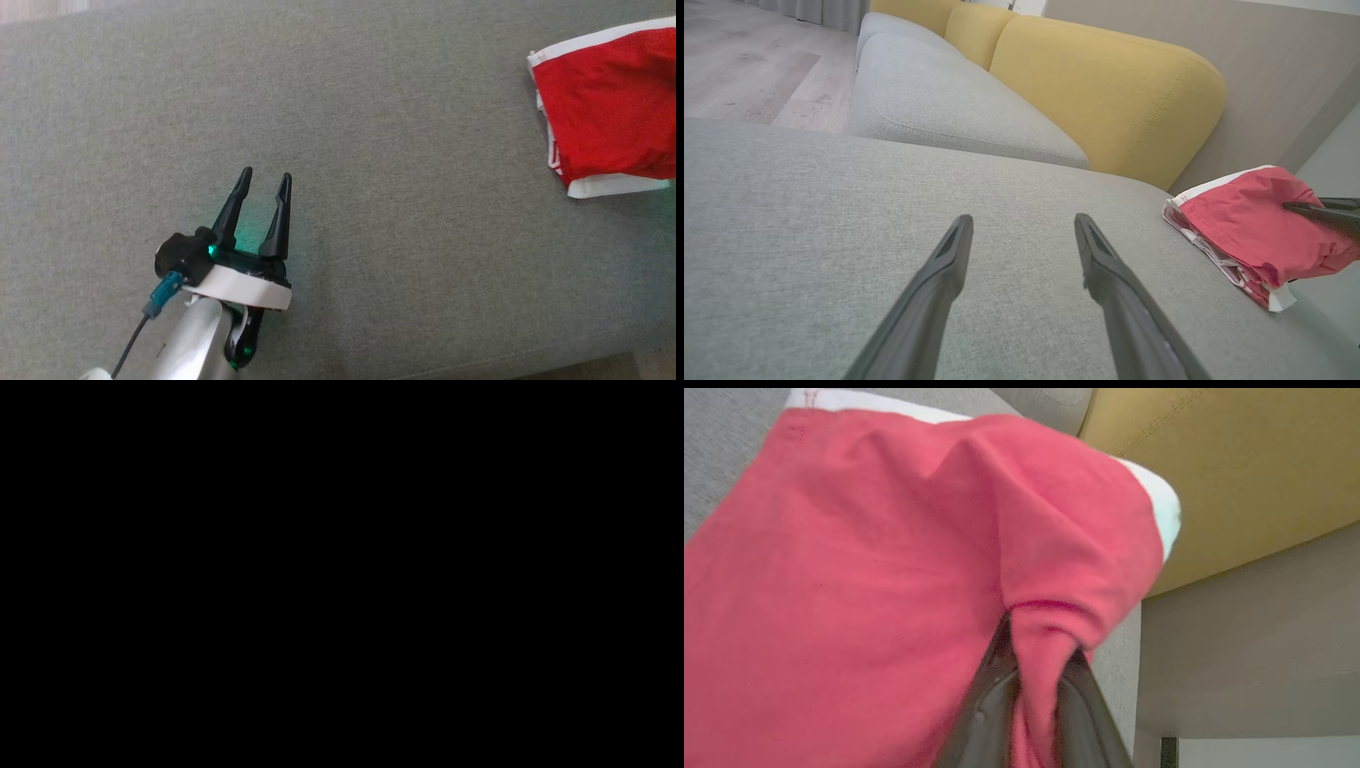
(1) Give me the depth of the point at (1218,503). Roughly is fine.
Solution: around 42 cm
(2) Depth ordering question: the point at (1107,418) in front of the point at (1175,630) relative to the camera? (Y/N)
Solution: Y
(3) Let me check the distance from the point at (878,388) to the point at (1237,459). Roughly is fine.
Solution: around 37 cm
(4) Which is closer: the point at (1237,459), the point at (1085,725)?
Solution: the point at (1085,725)
